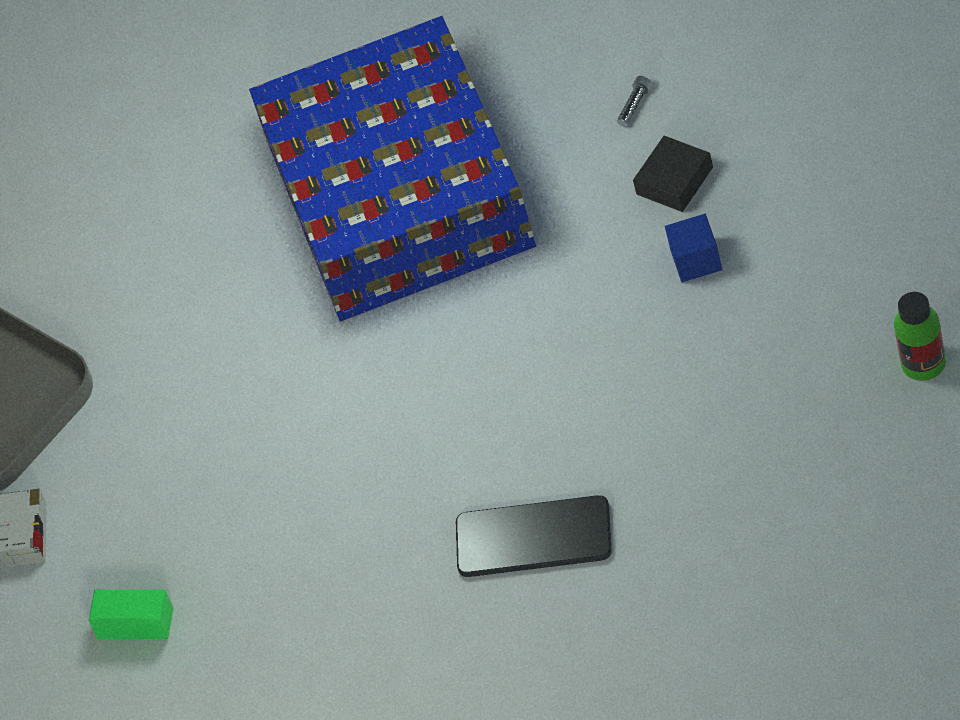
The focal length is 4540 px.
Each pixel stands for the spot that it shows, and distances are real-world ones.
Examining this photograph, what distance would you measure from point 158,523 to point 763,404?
608 mm

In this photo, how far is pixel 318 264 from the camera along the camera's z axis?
4559 millimetres

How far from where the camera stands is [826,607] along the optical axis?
428.9 centimetres

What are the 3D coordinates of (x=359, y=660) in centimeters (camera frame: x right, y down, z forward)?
(-11.5, 28.8, 434.9)

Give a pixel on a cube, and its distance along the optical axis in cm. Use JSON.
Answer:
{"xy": [693, 247], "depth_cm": 450.8}

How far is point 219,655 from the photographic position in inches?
172.48

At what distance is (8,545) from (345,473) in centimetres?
33.9

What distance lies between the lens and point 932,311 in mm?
4369

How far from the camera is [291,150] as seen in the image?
4.601 m

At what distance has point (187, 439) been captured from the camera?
4537 millimetres

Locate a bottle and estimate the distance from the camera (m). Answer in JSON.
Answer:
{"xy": [919, 337], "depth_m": 4.363}

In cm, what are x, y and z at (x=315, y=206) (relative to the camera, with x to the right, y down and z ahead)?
(-16.5, -15.4, 455.3)

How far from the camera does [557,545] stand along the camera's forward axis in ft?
14.352

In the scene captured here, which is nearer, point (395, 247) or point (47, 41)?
point (395, 247)

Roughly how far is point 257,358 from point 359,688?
0.417 metres

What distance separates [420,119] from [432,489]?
0.398 metres

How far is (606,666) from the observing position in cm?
429.5

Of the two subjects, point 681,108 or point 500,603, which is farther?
point 681,108
